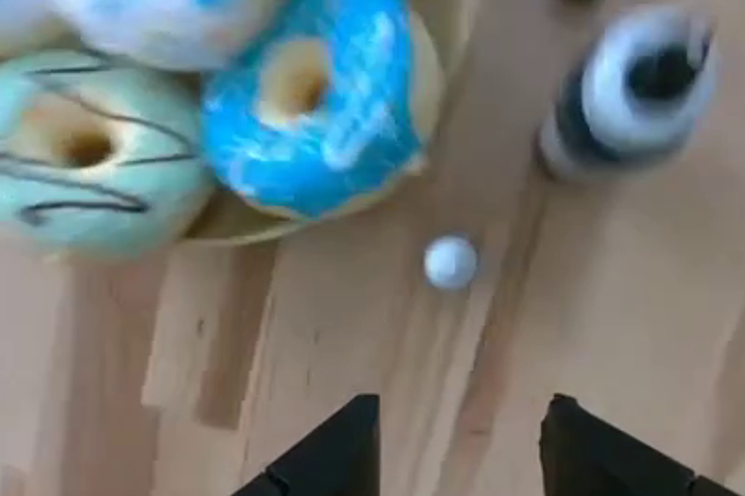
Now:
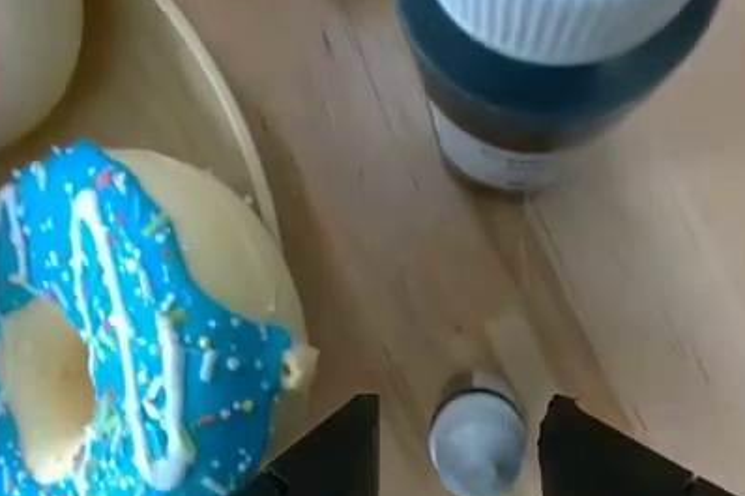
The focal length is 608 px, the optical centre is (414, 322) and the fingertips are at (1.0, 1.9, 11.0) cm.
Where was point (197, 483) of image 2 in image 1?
[345, 180]
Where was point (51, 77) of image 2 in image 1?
out of view
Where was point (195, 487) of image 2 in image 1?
[343, 182]
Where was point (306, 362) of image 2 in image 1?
[419, 164]
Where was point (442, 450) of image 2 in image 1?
[432, 257]
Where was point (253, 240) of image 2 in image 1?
[435, 93]
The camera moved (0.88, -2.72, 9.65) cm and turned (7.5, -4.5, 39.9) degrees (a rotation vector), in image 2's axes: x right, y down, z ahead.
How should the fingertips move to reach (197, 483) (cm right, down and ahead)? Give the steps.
In image 1: (345, 180)
Lens distortion: small
Without the rotation = (345, 180) rotated by (-7.5, 4.5, -39.9) degrees = (343, 316)
Parallax in y = 316 - 483 = -167 px
Pixels from centre = 316 - 322 = -6 px
Depth = (focal length · move down - pixels from centre · move ahead) / parallax = (608 · (-2.72) - (-6) · 9.65) / (-167) = (-1653.76 - (-57.9)) / (-167) = -1595.86 / (-167) = 9.6 cm
Right of the camera = (x - centre x) · depth / focal length = (197 - 414) · 9.6 / 608 = -3.4 cm
Down from the camera = (y - centre y) · depth / focal length = (483 - 322) · 9.6 / 608 = 2.5 cm
From the fingertips = (right, down, depth) - fingertips = (-3.4, 2.5, 9.6) - (1.0, 1.9, 11.0) = (-4.4, 0.6, -1.4) cm
Between the fingers? maybe
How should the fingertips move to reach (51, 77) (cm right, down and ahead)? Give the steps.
In image 1: out of view, so can't triangulate
Depth ≈ 12.1 cm
Right of the camera = (x - centre x) · depth / focal length = (51 - 414) · 12.1 / 608 = -7.2 cm
Down from the camera = (y - centre y) · depth / focal length = (77 - 322) · 12.1 / 608 = -4.9 cm
From the fingertips = (right, down, depth) - fingertips = (-7.2, -4.9, 12.1) - (1.0, 1.9, 11.0) = (-8.2, -6.8, 1.1) cm
Between the fingers? no
